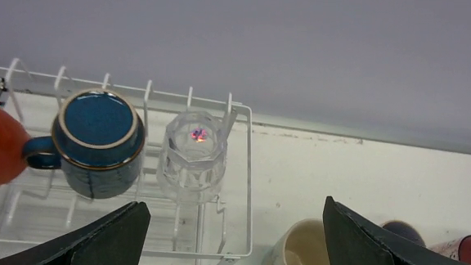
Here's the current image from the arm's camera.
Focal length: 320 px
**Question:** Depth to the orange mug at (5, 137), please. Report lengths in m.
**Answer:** Around 0.238 metres

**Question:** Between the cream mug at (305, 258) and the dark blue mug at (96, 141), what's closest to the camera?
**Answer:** The dark blue mug

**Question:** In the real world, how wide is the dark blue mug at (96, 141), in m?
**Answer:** Around 0.078 metres

